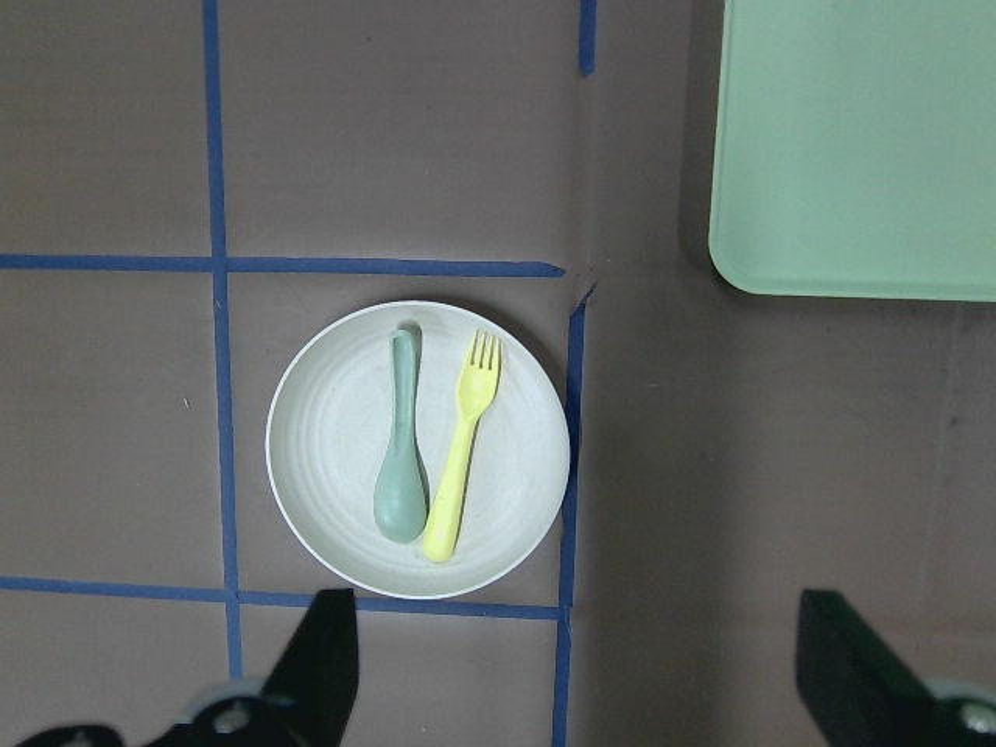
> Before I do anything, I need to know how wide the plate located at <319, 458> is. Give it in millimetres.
203 millimetres.
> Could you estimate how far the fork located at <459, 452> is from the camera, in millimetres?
485 millimetres.
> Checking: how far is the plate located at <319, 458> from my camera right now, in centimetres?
50.3 centimetres.
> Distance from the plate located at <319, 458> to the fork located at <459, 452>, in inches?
3.9 inches.
